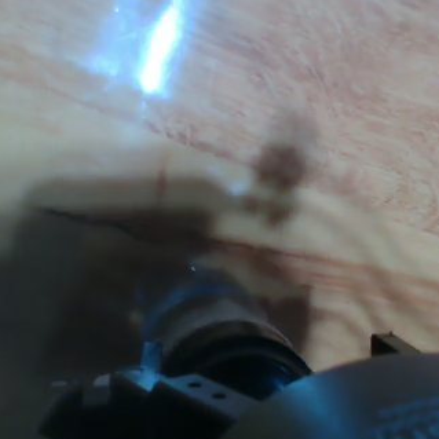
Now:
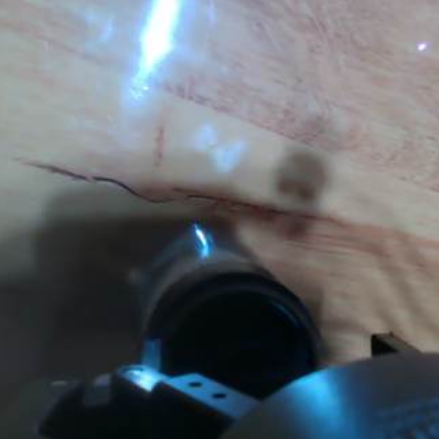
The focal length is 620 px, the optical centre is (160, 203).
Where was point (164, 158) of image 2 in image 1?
[164, 202]
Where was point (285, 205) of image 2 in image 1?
[283, 246]
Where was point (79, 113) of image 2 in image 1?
[82, 159]
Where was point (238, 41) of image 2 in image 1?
[238, 90]
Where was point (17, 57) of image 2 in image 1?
[21, 105]
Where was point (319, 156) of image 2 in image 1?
[317, 199]
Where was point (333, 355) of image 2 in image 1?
hidden
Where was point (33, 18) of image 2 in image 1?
[38, 67]
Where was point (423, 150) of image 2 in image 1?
[416, 194]
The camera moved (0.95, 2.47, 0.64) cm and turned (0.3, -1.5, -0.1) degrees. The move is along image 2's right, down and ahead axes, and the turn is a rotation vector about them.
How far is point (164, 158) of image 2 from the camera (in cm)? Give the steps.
In image 1: (164, 202)
Lens distortion: small
With the camera's turn undone = (164, 202) rotated by (-0.3, 1.5, 0.1) degrees = (180, 205)
Disparity in y = 205 - 158 = 47 px
Pixels from centre = 205 - 203 = 2 px
Depth = (focal length * move down - pixels from centre * move ahead) / disparity = (620 * 2.47 - 2 * 0.64) / 47 = (1531.4 - 1.28) / 47 = 1530.12 / 47 = 32.6 cm
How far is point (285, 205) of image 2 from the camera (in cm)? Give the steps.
In image 1: (283, 246)
Lens distortion: small
With the camera's turn undone = (283, 246) rotated by (-0.3, 1.5, 0.1) degrees = (300, 250)
Disparity in y = 250 - 205 = 45 px
Pixels from centre = 250 - 203 = 47 px
Depth = (focal length * move down - pixels from centre * move ahead) / disparity = (620 * 2.47 - 47 * 0.64) / 45 = (1531.4 - 30.08) / 45 = 1501.32 / 45 = 33.4 cm
